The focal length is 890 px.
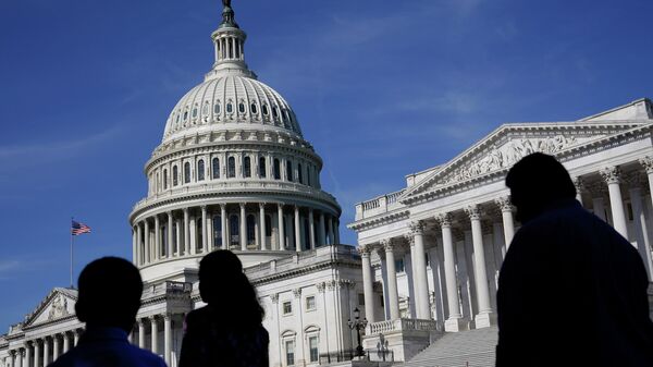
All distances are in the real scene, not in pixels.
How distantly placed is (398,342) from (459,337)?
4058 mm

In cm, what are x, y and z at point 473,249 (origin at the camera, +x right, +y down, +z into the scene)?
(1041, 468, 6259)

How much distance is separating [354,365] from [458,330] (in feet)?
24.9

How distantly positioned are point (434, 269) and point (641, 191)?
17.6 metres

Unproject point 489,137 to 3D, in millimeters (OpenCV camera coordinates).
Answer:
(11040, -3101, 60188)

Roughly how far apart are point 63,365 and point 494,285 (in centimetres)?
5933

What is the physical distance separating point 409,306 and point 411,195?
34.7 ft

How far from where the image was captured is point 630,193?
185ft

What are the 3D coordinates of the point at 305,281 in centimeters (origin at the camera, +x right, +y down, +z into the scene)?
(-191, 883, 7994)

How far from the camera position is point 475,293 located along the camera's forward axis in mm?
63844

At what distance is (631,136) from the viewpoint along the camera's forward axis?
53.4 meters

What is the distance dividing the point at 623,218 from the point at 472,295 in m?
14.3

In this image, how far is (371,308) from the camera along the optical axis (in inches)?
2724

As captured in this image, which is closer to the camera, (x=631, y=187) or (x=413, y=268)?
(x=631, y=187)

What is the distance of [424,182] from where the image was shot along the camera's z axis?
6397 centimetres

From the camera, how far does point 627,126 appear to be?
53438 mm

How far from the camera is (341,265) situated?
77625mm

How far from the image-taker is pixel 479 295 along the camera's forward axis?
59.8 m

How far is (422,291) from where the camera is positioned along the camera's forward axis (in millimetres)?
63469

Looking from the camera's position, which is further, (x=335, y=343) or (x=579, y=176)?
(x=335, y=343)
